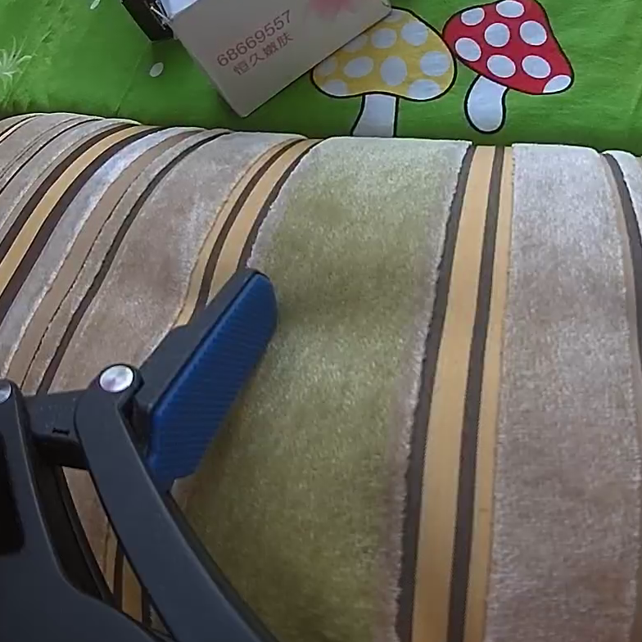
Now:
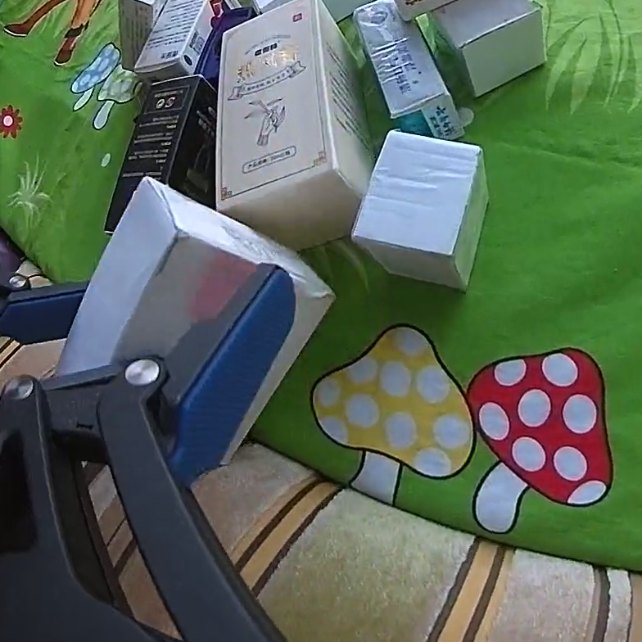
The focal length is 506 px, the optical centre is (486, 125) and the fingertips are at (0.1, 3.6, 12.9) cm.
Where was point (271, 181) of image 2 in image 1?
out of view
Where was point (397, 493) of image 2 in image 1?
[396, 121]
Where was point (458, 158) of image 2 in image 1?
out of view
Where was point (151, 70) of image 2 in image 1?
out of view
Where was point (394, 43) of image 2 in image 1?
out of view
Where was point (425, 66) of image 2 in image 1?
out of view
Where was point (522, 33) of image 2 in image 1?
out of view
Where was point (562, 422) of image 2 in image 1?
[521, 40]
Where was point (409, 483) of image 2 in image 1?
[405, 110]
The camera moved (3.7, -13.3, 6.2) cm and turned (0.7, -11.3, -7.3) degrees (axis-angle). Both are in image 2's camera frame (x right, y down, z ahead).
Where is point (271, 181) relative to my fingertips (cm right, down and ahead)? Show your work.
Match in image 1: out of view, so can't triangulate
Depth ≈ 16.2 cm
Right of the camera ≈ -7.4 cm
Down from the camera ≈ 1.9 cm
Offset = (right, down, depth) - fingertips = (-7.4, 1.9, 16.2) - (0.1, 3.6, 12.9) = (-7.5, -1.7, 3.3) cm
Between the fingers? no
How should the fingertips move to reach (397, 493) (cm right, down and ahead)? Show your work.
Match in image 1: (396, 121)
Lens distortion: too large to triangulate
Depth ≈ 14.4 cm
Right of the camera ≈ -3.2 cm
Down from the camera ≈ 13.2 cm
Offset = (right, down, depth) - fingertips = (-3.2, 13.2, 14.4) - (0.1, 3.6, 12.9) = (-3.3, 9.6, 1.5) cm
Between the fingers? no
